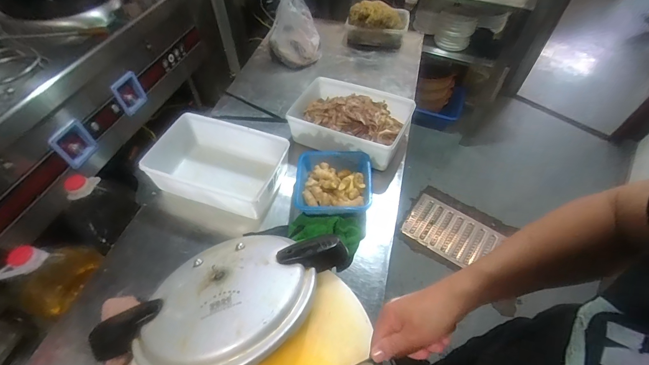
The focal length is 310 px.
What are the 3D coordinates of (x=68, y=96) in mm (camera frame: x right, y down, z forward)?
(-1058, -353, 1311)

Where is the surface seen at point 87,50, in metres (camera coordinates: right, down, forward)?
(-0.950, -0.528, 1.279)

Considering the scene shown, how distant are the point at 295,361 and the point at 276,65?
96.4cm

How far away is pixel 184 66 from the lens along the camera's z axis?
202.6cm

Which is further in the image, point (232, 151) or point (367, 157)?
point (232, 151)

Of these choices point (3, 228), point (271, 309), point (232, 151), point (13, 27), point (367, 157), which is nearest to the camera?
point (271, 309)

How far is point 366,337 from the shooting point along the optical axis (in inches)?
19.77

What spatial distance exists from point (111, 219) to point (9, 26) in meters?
0.941

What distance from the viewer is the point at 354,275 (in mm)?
646

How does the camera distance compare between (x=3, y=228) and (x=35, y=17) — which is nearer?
(x=3, y=228)

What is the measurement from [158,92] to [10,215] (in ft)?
4.096

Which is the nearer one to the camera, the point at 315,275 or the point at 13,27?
the point at 315,275

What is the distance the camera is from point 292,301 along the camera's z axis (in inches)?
18.45

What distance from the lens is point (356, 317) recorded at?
524 millimetres

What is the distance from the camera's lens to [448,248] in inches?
64.45

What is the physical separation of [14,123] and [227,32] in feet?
4.177

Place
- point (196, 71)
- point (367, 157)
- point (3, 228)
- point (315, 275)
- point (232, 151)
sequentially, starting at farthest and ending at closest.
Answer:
point (196, 71)
point (3, 228)
point (232, 151)
point (367, 157)
point (315, 275)

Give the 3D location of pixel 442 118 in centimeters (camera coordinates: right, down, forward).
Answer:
(92.0, -49.1, 246.0)

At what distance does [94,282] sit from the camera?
0.635 m

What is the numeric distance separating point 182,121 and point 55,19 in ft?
4.114

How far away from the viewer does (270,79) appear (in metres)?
1.101

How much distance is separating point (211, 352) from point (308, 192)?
0.411 metres

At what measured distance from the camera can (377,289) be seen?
628 mm
